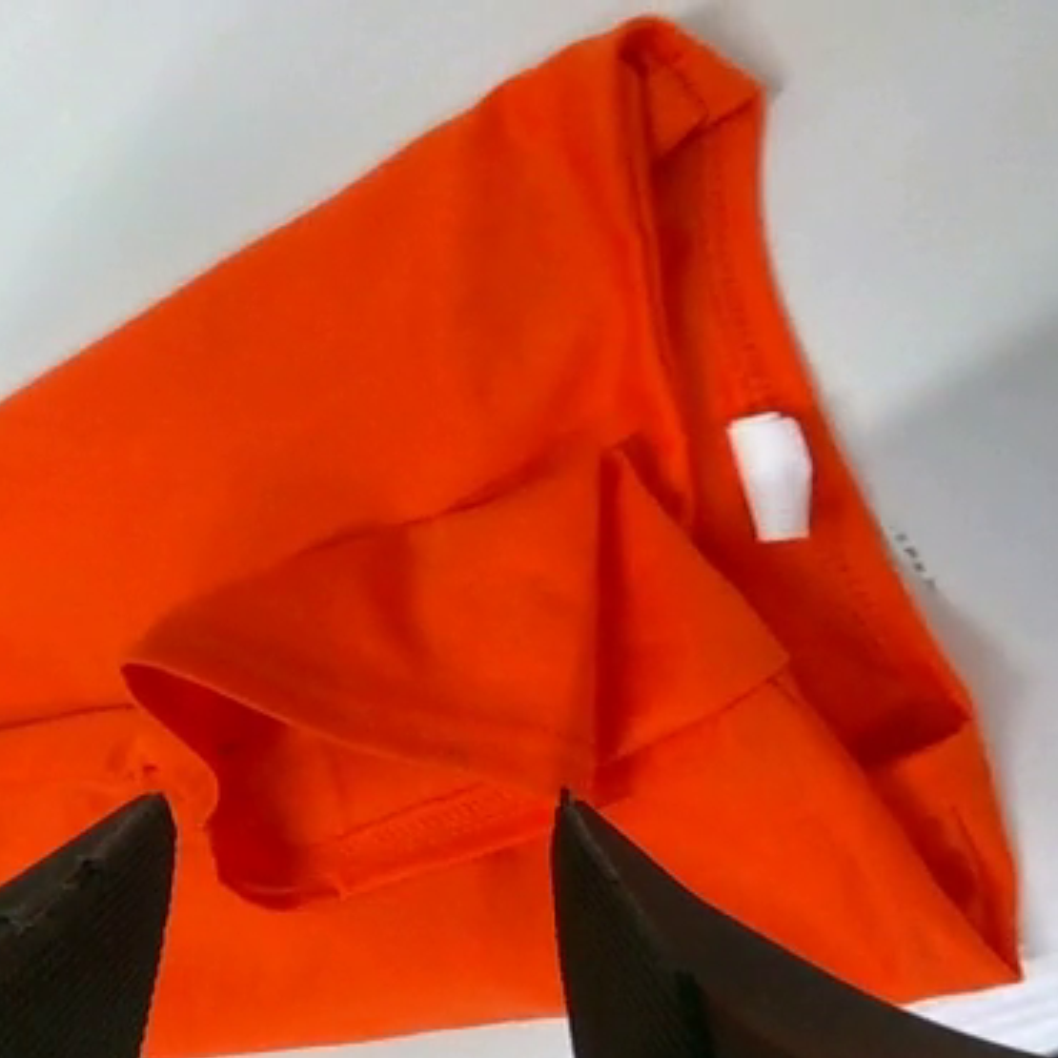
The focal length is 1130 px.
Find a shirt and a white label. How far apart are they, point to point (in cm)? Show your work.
Shirt: pixel (35, 659), depth ≈ 35.5 cm
White label: pixel (767, 473), depth ≈ 23.5 cm
Gap across the image ≈ 19.6 cm
Depth gap = 35.5 - 23.5 = 12.0 cm
Total distance = √(gap across the image² + depth gap²) = √(19.6² + 12.0²) = 23.0 cm
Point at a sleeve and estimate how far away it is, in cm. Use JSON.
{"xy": [464, 644], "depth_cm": 25.7}
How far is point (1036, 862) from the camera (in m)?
0.235
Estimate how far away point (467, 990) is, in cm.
28.6
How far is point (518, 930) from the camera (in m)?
0.277
